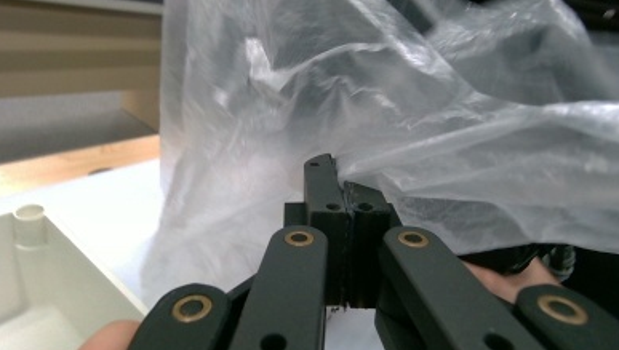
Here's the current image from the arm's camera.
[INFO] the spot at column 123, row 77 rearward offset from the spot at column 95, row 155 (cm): 103.6
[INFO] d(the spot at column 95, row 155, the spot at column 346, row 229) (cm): 49.9
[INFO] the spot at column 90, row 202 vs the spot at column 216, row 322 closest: spot at column 216, row 322
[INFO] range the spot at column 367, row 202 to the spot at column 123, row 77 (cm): 170.6
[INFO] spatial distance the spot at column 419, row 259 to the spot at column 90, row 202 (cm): 39.2
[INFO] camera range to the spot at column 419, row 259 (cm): 6.9
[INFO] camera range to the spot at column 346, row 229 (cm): 8.6
